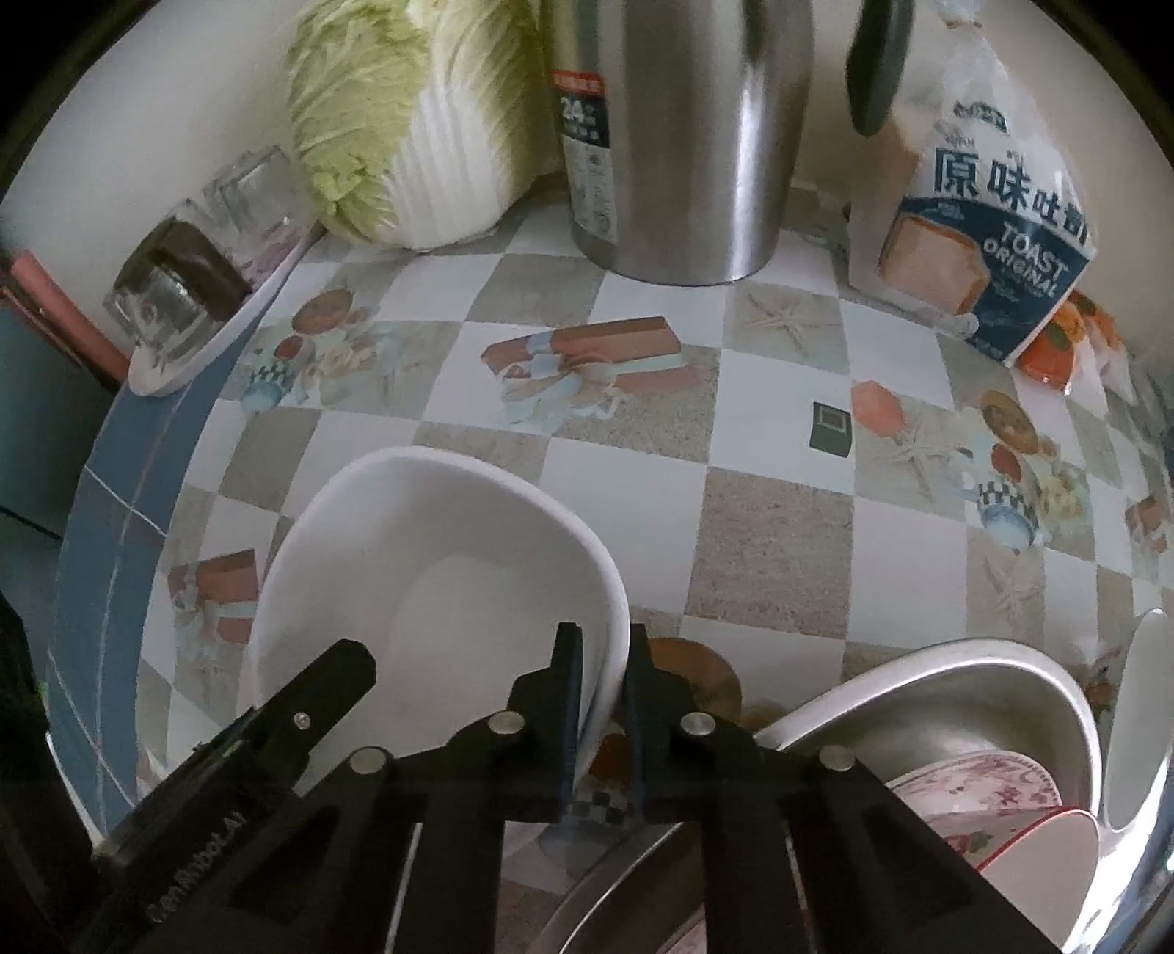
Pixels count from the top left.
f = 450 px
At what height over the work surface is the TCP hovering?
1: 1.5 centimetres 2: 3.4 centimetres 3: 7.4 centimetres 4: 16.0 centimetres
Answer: 2: 3.4 centimetres
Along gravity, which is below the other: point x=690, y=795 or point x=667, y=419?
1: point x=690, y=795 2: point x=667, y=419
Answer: 2: point x=667, y=419
